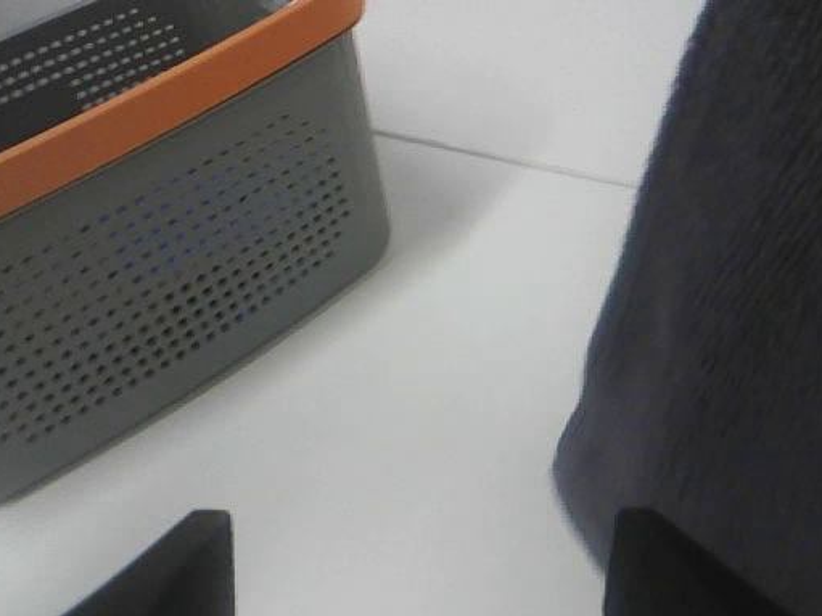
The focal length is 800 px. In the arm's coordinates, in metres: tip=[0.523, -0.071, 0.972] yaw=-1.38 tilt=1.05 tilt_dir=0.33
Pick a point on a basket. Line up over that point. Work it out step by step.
Basket: pixel (147, 322)
Where the gripper would land: below the image
Offset right in the image ≈ -0.191 m
Offset up in the image ≈ 0.242 m
Image right, in the arm's axes = (cos(yaw), sin(yaw)) = (cos(-1.38), sin(-1.38)) = (0.190, -0.982)
Image up, in the arm's axes = (-sin(yaw), cos(yaw)) = (0.982, 0.190)
Move = offset right * image right + offset up * image up = -0.191 * (0.190, -0.982) + 0.242 * (0.982, 0.190) = (0.201, 0.234) m
Target = tip + move = (0.523, -0.071) + (0.201, 0.234) = (0.724, 0.163) m
Length of the move = sqrt(0.201^2 + 0.234^2) = 0.308 m
Lined up to begin with (within 0.02 m)? 0.308 >= 0.02, so no
